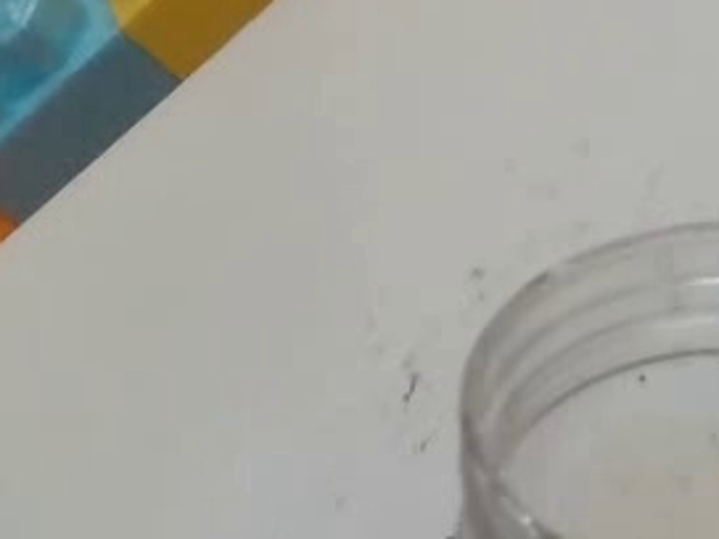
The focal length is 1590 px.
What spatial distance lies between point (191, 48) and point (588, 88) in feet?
1.558

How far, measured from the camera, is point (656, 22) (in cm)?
58.3

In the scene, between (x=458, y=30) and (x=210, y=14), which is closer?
(x=458, y=30)

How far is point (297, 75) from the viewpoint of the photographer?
2.298ft

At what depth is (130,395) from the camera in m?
0.657

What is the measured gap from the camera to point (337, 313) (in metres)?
0.607

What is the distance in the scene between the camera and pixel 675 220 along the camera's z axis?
0.530 meters

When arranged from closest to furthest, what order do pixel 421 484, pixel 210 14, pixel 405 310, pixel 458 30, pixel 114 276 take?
pixel 421 484
pixel 405 310
pixel 458 30
pixel 114 276
pixel 210 14

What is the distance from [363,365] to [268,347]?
2.05 inches

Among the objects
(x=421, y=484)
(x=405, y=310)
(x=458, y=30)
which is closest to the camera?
(x=421, y=484)

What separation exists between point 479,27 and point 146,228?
0.175 m

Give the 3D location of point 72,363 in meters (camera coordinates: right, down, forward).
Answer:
(-0.123, 0.040, 0.690)

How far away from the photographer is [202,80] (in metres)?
0.741

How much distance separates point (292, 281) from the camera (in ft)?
2.075

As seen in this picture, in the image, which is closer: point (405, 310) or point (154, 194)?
point (405, 310)

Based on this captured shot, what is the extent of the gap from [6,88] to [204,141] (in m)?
0.337

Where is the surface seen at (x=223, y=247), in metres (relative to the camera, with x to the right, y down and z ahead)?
(-0.057, -0.009, 0.669)

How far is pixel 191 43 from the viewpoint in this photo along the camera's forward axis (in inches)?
39.90

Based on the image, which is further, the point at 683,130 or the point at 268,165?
the point at 268,165

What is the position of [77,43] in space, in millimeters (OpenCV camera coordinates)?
(-175, -141, 1015)

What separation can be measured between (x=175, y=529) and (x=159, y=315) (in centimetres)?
10.7

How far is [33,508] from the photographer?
2.154 ft

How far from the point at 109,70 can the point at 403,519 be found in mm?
545
